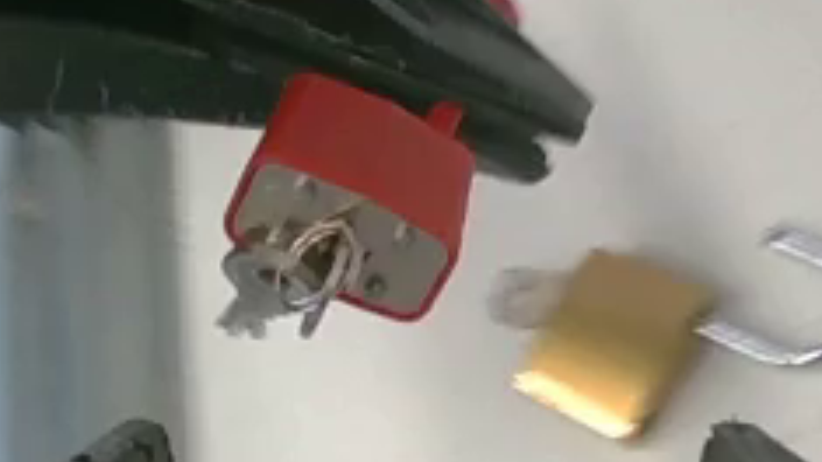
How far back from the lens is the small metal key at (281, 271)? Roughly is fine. about 19 cm
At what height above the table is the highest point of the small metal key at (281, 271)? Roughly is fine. about 21 cm
